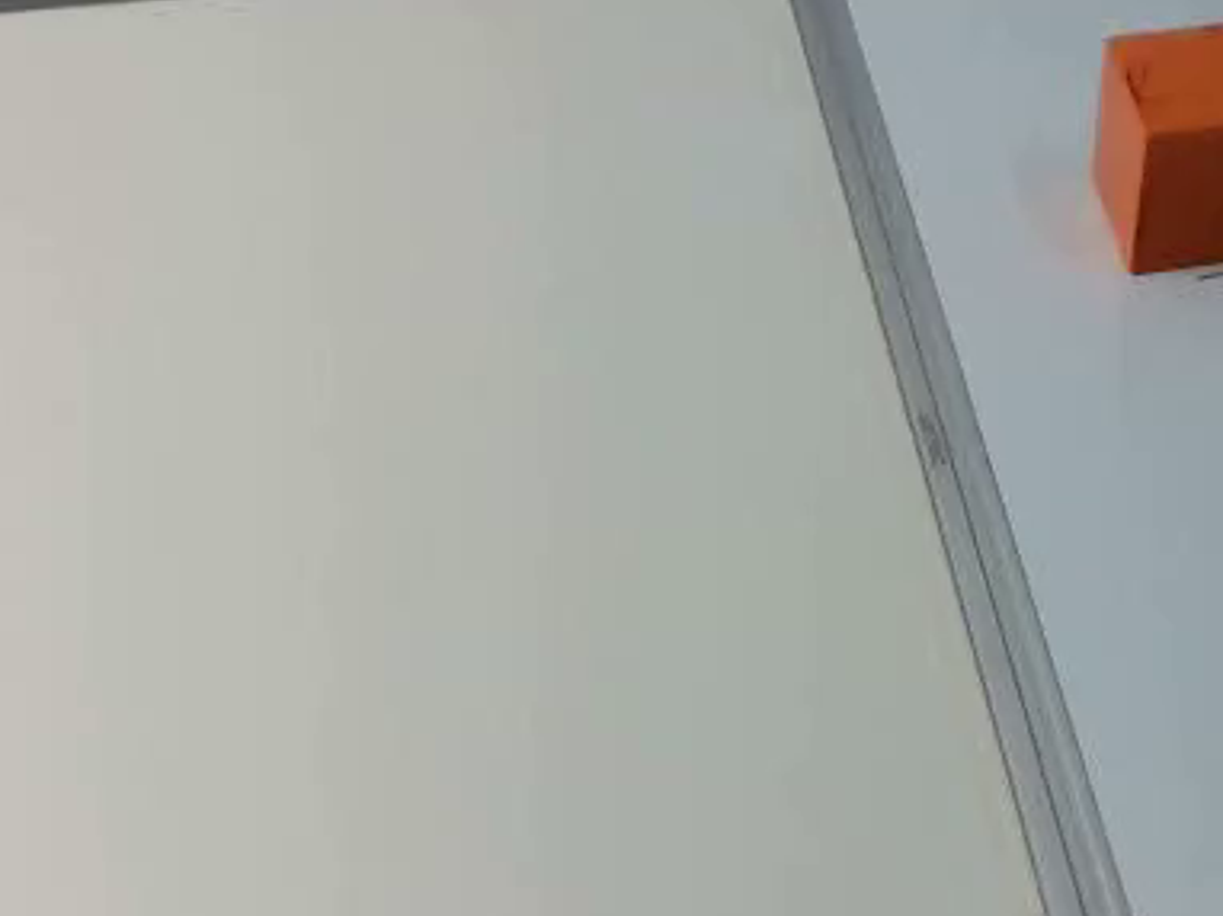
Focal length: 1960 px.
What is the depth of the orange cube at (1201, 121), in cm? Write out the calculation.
Real span ≈ 7.1 cm
Edge pixels: (1191, 26), (1217, 265)
Span in pixels = √((1217 - 1191)² + (265 - 26)²) = 240 px
Depth = focal length × real span / span in pixels = 1960 × 7.1 / 240 = 58.0 cm
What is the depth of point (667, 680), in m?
0.51
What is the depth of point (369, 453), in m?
0.58
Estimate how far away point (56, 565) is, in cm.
55.1
